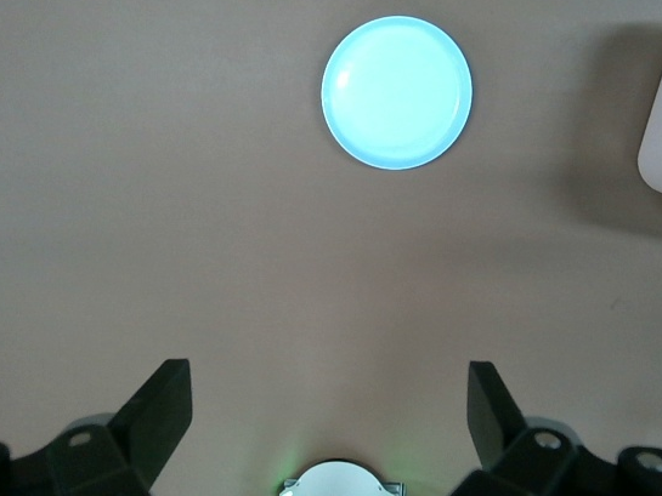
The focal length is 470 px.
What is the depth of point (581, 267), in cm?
63.6
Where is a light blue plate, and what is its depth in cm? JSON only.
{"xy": [396, 80], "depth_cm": 59.0}
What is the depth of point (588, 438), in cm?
69.2
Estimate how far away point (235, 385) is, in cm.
70.3
